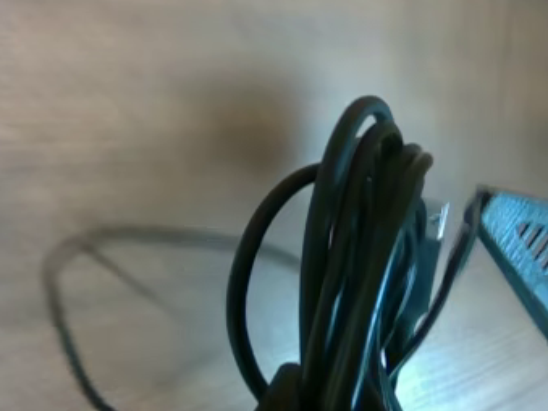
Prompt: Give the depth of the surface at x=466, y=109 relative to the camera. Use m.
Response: 0.362 metres

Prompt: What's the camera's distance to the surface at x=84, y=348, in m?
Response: 0.248 metres

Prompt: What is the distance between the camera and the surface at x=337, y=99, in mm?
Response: 301 millimetres

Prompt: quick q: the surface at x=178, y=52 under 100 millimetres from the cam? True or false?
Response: false

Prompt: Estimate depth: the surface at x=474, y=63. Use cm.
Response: 35.9 centimetres

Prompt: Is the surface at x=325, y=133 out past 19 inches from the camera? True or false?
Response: false

